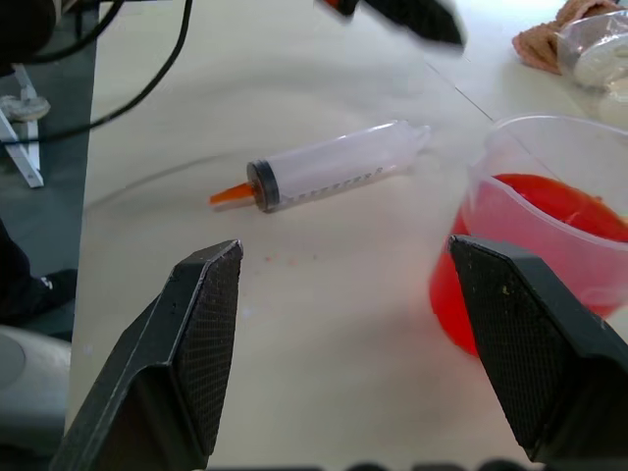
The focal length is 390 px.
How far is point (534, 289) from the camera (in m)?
0.068
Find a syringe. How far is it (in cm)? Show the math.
Position in the image: (297, 176)
Opposite edges: (314, 145), (327, 193)
Size in pixels = √((327 - 314)² + (193 - 145)²) = 50 px
Actual size ≈ 3.8 cm
Distance from the camera = focal length × actual size / size in pixels = 390 × 3.8 / 50 = 29.6 cm
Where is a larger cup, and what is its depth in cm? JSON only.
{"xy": [517, 151], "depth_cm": 20.8}
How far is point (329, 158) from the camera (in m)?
0.290
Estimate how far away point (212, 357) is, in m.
0.074
